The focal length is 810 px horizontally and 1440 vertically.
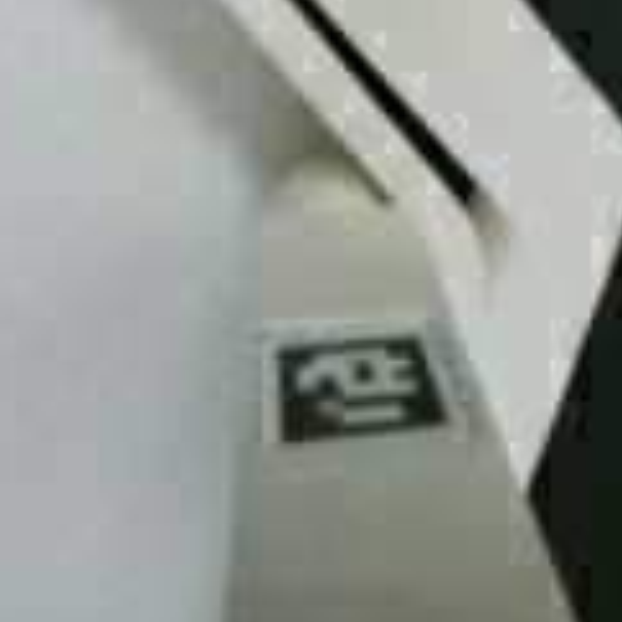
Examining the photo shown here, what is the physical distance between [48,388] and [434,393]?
0.109m

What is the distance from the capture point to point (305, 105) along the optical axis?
7.01 inches

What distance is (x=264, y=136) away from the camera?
178 mm

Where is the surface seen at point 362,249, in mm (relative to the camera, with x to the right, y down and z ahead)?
(8, -6, 129)

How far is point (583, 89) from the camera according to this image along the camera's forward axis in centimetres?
15.9

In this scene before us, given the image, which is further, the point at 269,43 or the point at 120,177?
the point at 120,177

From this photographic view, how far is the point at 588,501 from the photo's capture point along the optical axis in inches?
7.92

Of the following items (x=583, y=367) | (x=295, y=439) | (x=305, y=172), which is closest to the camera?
(x=295, y=439)

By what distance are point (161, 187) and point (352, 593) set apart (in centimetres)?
11.1

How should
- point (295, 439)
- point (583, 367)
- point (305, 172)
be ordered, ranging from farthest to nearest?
point (583, 367) > point (305, 172) > point (295, 439)

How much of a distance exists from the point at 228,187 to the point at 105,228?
2.7cm

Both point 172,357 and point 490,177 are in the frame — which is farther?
point 172,357

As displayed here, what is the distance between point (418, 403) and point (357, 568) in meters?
0.023

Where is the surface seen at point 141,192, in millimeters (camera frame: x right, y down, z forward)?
(-36, -14, 177)

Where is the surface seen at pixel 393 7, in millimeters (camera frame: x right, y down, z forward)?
(15, -32, 152)

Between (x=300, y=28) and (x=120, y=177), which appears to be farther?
(x=120, y=177)

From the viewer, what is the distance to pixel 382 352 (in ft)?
0.353

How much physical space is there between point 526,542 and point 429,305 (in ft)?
0.123

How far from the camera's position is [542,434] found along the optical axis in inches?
6.55

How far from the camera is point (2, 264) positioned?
17.6cm

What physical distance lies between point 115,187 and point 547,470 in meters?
0.109

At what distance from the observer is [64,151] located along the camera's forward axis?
174mm

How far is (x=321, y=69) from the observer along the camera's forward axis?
5.98 inches
